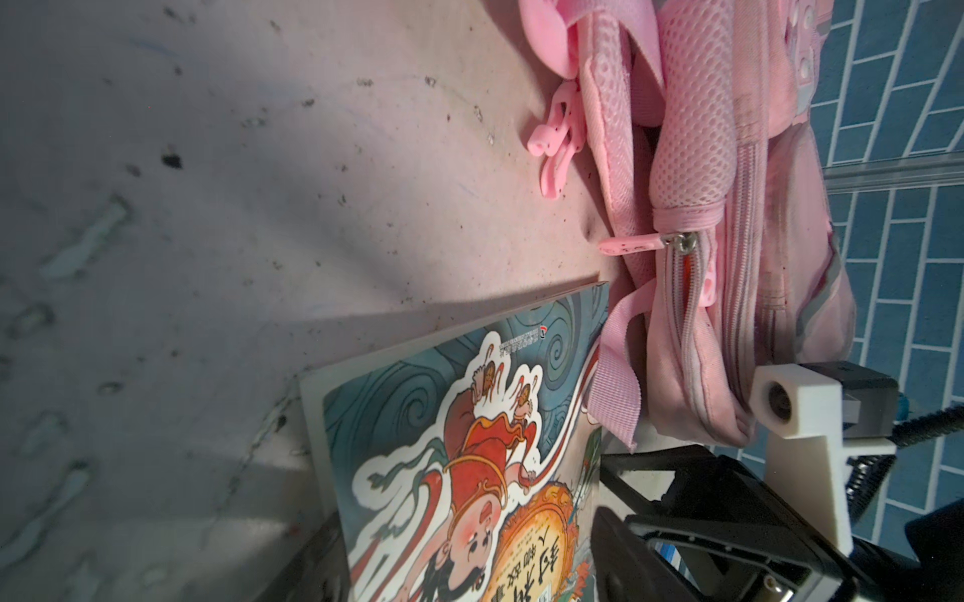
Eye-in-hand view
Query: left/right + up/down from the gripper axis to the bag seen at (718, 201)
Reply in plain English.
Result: To line the gripper up with the bag seen at (718, 201) in its own frame, it should move 11 centimeters to the right and 7 centimeters up.
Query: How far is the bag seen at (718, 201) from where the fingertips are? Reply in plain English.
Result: The distance separating the bag seen at (718, 201) from the fingertips is 16 centimeters.
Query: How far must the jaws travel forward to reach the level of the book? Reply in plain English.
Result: The book lies ahead of the gripper tips, along the gripper axis, by 3 centimeters.
